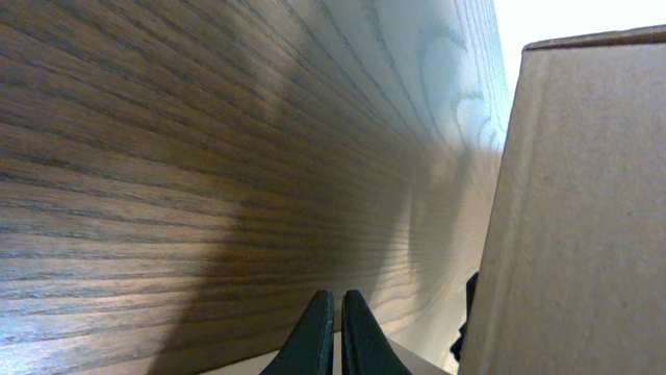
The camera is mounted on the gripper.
Point (275, 73) is at a depth of 12cm.
Point (360, 332) is at a depth of 7cm.
Point (113, 186) is at a depth of 9cm.
Point (165, 232) is at a depth of 11cm.
